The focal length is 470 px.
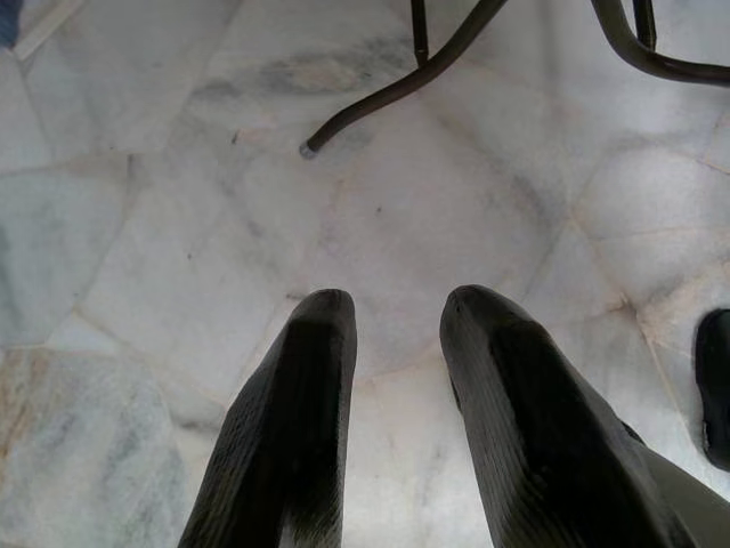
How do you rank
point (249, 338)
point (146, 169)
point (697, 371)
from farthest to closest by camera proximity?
point (146, 169)
point (249, 338)
point (697, 371)

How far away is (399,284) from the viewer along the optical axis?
0.689 m

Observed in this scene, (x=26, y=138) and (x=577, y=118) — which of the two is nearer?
(x=577, y=118)

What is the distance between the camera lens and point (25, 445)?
31.07 inches

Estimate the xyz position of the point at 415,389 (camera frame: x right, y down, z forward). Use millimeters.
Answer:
(68, 164, 664)

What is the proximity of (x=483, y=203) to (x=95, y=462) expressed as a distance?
0.741 m

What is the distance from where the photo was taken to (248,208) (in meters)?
0.753

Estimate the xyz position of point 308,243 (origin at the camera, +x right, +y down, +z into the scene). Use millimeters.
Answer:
(-92, -47, 724)

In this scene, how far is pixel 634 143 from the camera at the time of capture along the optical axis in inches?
25.65

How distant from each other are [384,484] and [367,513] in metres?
0.047

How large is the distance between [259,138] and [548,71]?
1.504ft

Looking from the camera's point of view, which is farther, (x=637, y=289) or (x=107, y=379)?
(x=107, y=379)

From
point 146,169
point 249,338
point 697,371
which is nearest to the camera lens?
point 697,371

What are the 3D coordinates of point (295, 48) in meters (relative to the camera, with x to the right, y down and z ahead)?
(-0.121, -0.381, 0.784)

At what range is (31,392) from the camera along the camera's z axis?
0.800m

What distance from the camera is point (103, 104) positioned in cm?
85.2

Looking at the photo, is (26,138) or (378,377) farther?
(26,138)

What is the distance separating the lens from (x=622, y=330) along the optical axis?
622mm

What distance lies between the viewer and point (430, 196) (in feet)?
2.282

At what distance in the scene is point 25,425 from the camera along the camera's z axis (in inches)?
31.28

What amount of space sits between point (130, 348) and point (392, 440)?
454 mm

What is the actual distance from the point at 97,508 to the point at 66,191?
21.61 inches

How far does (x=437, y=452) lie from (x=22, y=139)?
3.041 feet
